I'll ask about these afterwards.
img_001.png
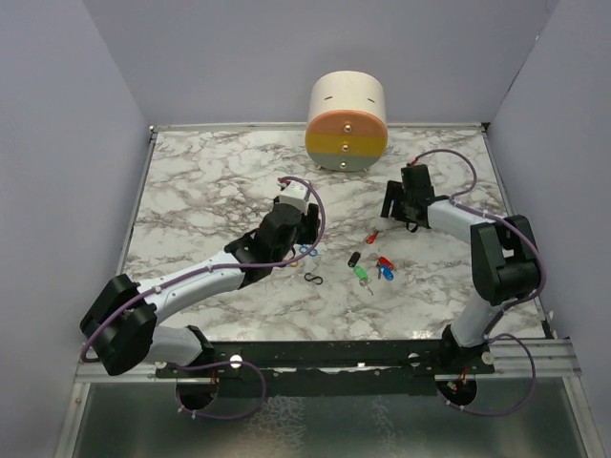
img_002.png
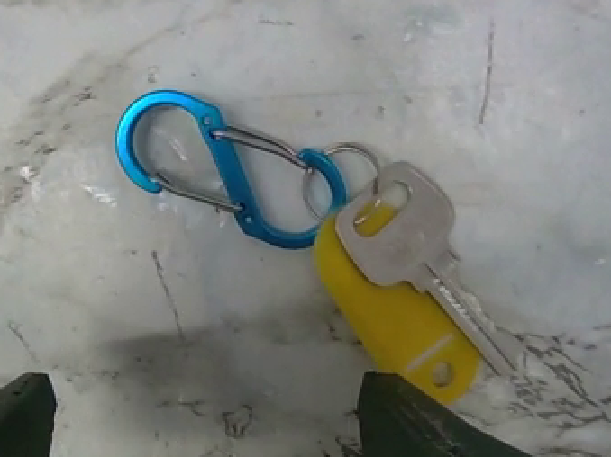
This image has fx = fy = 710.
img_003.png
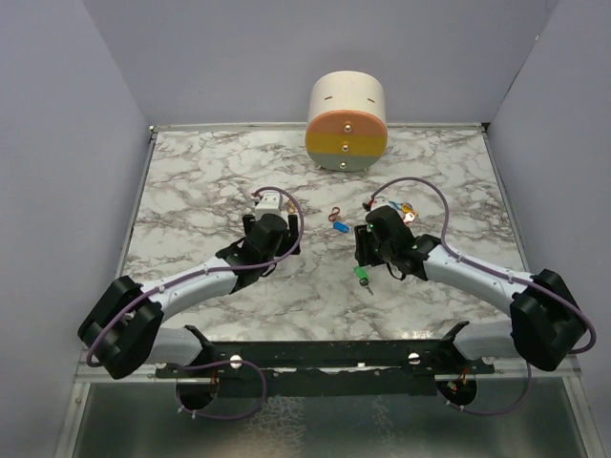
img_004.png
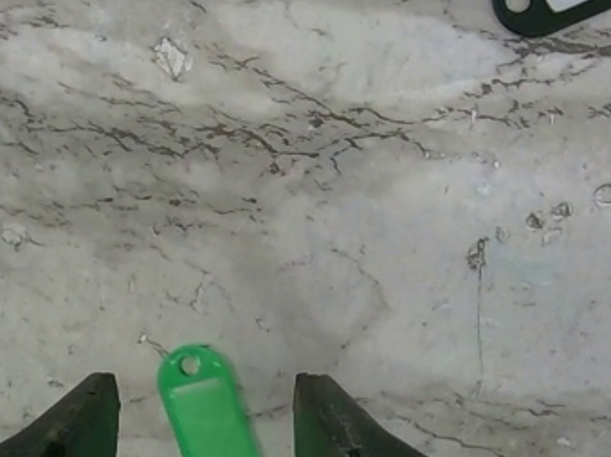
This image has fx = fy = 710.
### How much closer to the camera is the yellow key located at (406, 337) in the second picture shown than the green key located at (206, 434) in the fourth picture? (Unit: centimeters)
5.7 centimetres

